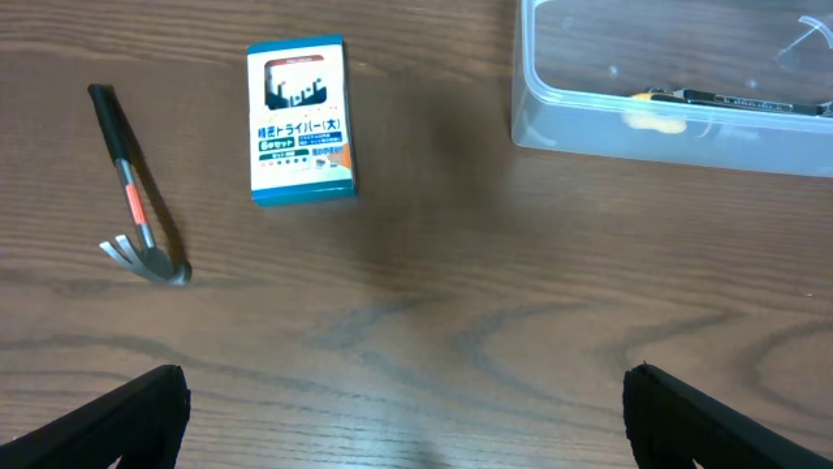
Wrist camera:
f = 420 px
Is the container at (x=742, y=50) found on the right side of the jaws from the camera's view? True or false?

True.

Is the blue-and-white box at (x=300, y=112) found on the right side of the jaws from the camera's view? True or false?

False.

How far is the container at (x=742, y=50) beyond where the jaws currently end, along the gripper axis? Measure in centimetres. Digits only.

32.9

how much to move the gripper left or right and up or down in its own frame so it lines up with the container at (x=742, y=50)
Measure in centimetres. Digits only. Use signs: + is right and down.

[28.2, -5.6]

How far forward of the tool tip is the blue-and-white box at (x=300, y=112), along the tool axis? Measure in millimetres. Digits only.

263

